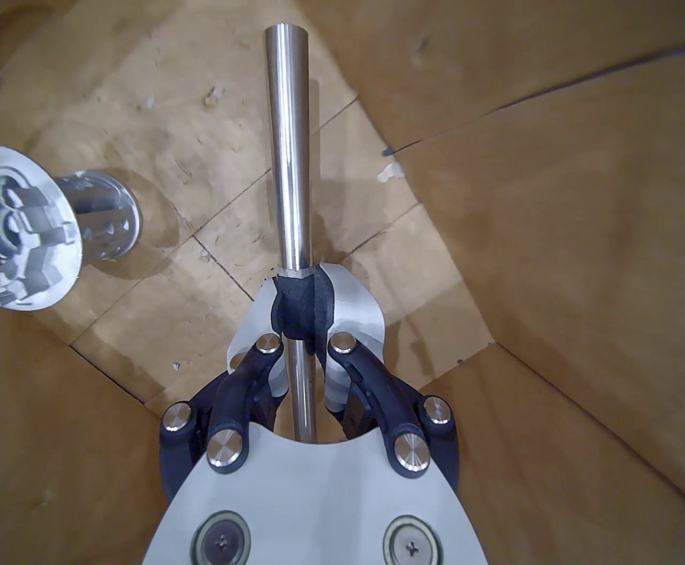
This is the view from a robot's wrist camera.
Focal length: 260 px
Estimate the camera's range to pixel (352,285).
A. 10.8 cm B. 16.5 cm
A.
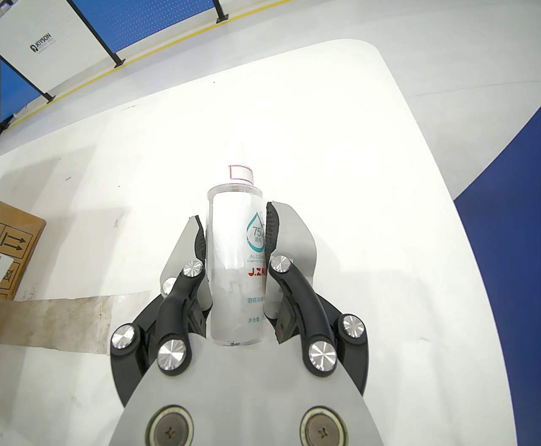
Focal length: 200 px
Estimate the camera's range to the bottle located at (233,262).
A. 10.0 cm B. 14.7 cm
A.
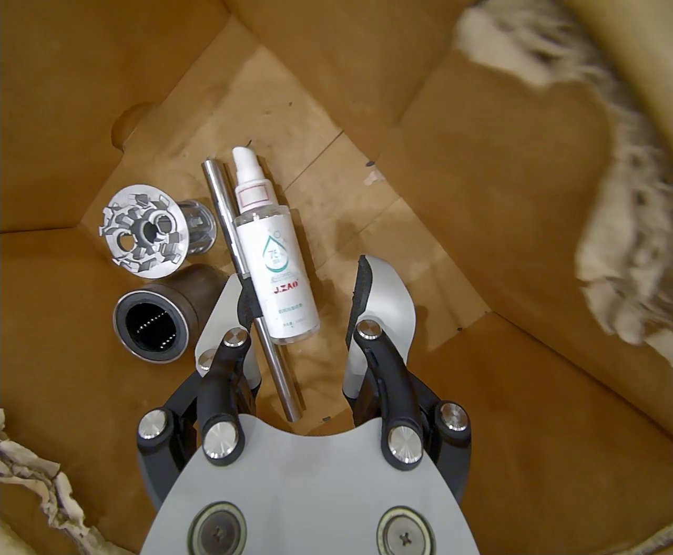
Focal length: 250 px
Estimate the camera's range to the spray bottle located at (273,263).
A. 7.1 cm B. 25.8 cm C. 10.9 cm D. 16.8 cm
D.
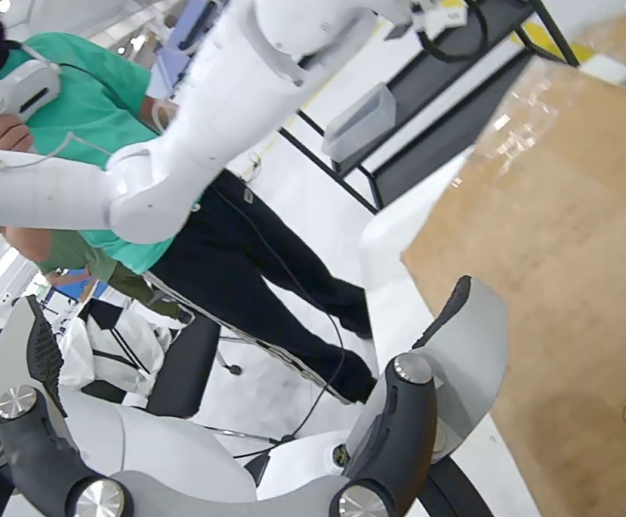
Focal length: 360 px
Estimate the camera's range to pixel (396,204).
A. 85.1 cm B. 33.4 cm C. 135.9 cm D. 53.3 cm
D.
